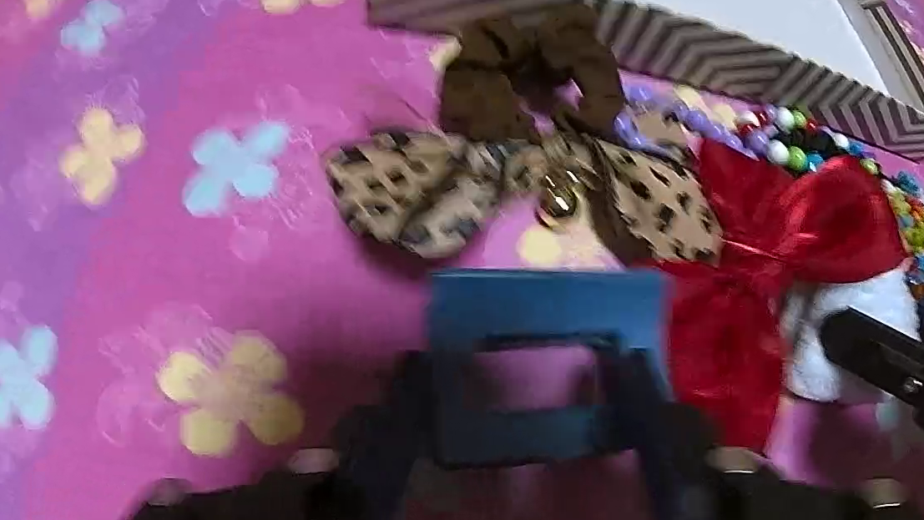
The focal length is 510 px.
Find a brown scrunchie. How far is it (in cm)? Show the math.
Location: (505, 60)
Opposite edges: (443, 77), (618, 69)
Size in the image = sqrt((618 - 443)^2 + (77 - 69)^2) = 175 px
Actual size: about 5.7 cm
Distance from the camera = focal length * actual size / size in the image = 510 * 5.7 / 175 = 16.6 cm
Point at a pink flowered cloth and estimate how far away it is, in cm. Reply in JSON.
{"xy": [115, 282], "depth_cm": 12.5}
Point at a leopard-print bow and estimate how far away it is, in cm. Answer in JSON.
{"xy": [416, 192], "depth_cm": 13.4}
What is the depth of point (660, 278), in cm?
12.9
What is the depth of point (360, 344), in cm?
13.9
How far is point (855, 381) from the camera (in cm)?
14.3
